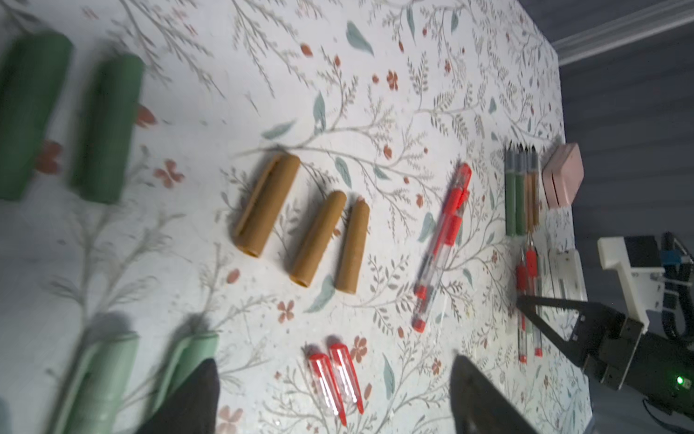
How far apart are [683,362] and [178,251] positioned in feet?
1.385

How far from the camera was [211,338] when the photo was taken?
0.459 feet

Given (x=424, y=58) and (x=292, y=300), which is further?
(x=424, y=58)

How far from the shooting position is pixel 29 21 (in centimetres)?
10.5

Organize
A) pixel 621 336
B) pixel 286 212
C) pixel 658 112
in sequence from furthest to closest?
pixel 658 112, pixel 621 336, pixel 286 212

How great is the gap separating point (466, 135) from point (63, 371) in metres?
0.365

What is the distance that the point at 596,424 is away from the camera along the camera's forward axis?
27.51 inches

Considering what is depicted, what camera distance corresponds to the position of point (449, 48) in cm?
33.8

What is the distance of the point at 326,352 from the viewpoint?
0.201m

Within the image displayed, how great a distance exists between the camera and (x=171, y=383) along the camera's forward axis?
13.4 centimetres

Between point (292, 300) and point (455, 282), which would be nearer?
point (292, 300)

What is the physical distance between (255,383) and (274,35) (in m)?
0.183

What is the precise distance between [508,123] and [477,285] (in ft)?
0.772

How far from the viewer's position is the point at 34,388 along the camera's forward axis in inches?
4.22

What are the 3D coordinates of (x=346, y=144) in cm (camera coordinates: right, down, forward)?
(-0.1, -4.8, 21.9)

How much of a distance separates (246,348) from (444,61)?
313 mm

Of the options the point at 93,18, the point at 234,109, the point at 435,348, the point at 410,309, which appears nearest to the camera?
the point at 93,18

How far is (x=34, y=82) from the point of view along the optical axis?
9.9 centimetres

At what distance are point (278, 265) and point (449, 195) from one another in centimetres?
19.9

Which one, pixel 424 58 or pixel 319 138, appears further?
pixel 424 58

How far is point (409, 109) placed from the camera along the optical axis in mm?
278

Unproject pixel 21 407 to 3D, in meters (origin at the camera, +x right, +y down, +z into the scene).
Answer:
(-0.111, 0.060, 0.105)

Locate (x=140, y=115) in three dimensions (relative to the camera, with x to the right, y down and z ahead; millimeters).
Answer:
(-90, -42, 130)
